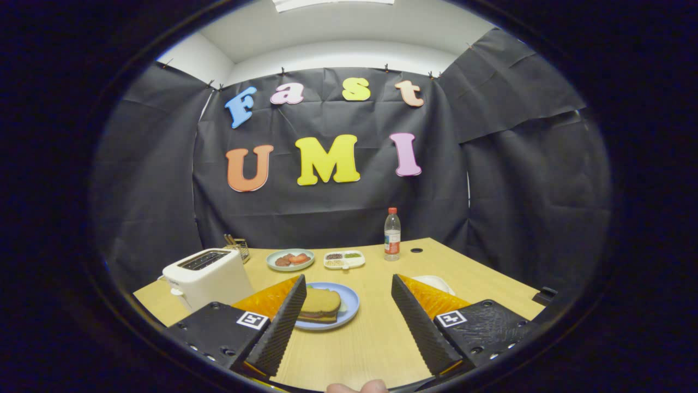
Please determine how far apart the bottle seen at (x=392, y=234) and the white dish seen at (x=436, y=282) are. (Unit: cm) Return JSON. -> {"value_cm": 27.4}
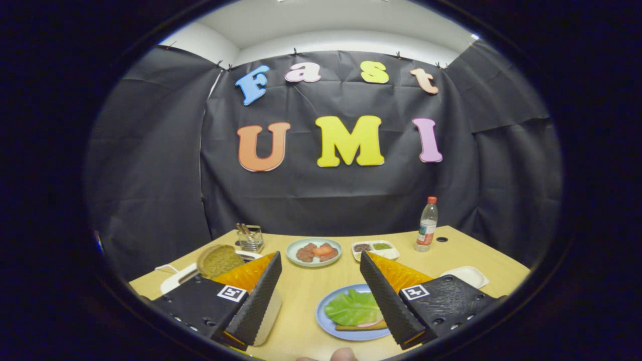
Please determine how far apart the small divided dish seen at (x=375, y=248) and the pale plate seen at (x=313, y=251) are. (Unit: cm) Return JSON. -> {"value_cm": 22.7}
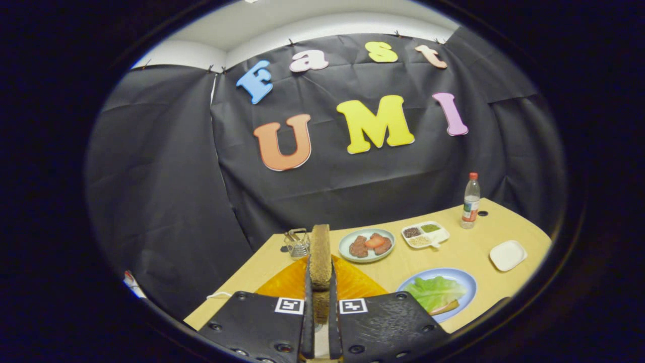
Please determine how far apart the point at (x=376, y=182) and the point at (x=369, y=164) are. (Unit: cm) Return JSON. -> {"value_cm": 10.7}
